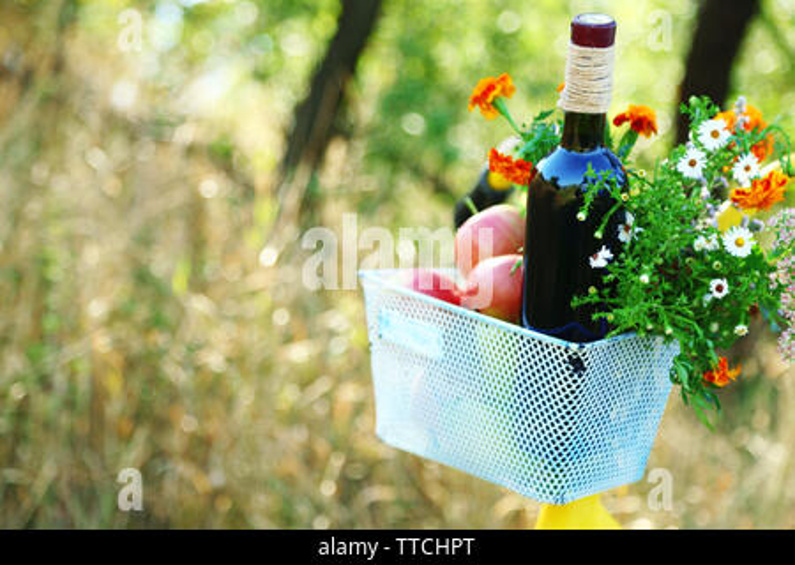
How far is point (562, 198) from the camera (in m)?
1.626
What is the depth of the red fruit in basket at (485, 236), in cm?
172.4
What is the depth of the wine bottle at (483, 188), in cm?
182.1
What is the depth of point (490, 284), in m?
1.692
